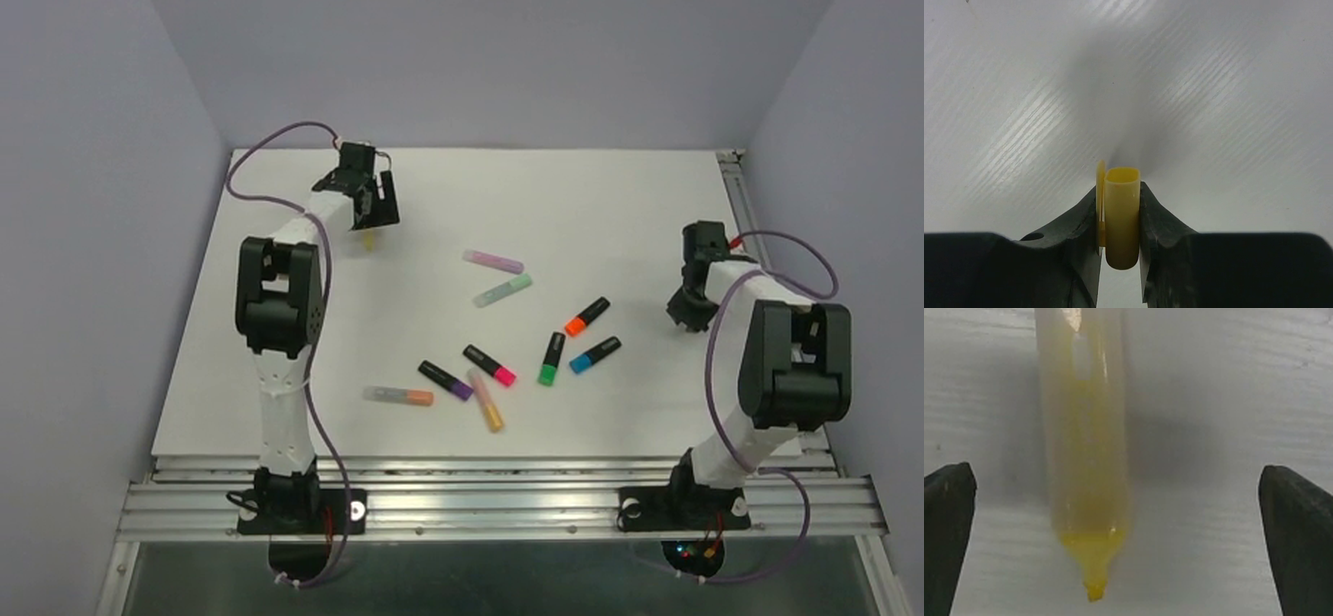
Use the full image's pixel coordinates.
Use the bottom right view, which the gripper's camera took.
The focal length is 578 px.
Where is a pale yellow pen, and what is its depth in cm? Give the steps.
Pixel: (1083, 404)
Edges: (1044, 428), (1125, 424)
Span in pixels = sqrt((1125 - 1044)^2 + (428 - 424)^2) = 81 px
Physical span ≈ 2.3 cm
Depth = focal length * physical span / span in pixels = 578 * 2.3 / 81 = 16.4 cm
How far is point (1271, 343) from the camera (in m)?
0.167
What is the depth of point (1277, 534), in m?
0.131
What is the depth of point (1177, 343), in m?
0.166
